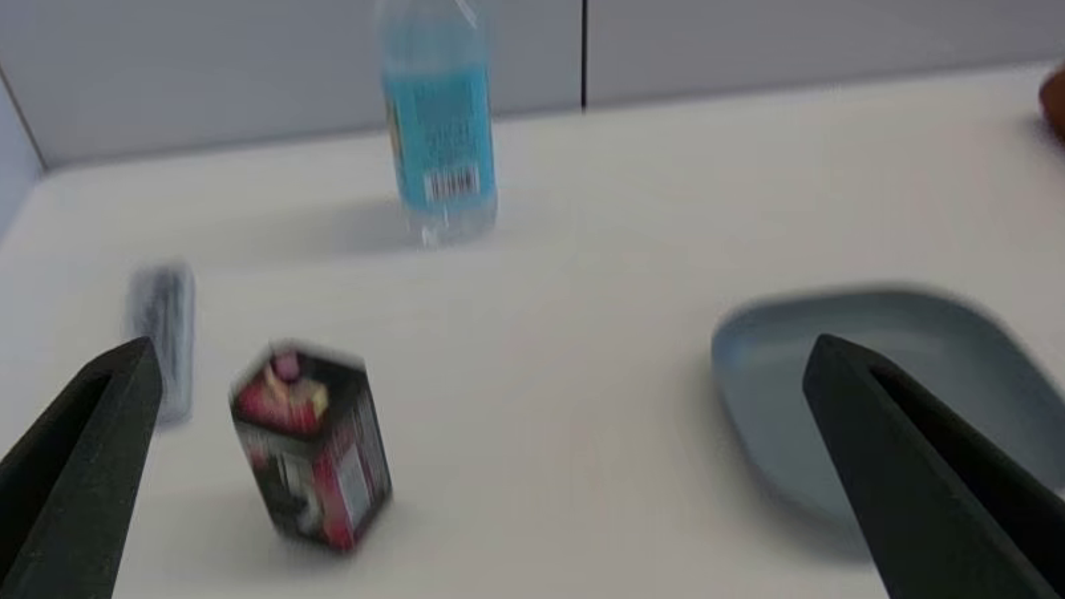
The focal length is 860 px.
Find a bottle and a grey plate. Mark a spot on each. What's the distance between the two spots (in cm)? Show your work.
Bottle: pixel (432, 36), depth ≈ 42.9 cm
Grey plate: pixel (922, 328), depth ≈ 41.1 cm
Difference across the image ≈ 27.9 cm
Depth difference = 42.9 - 41.1 = 1.8 cm
Total distance = √(difference across the image² + depth difference²) = √(27.9² + 1.8²) = 28.0 cm
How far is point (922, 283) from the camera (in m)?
0.449
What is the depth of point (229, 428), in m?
0.431
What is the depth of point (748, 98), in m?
0.604
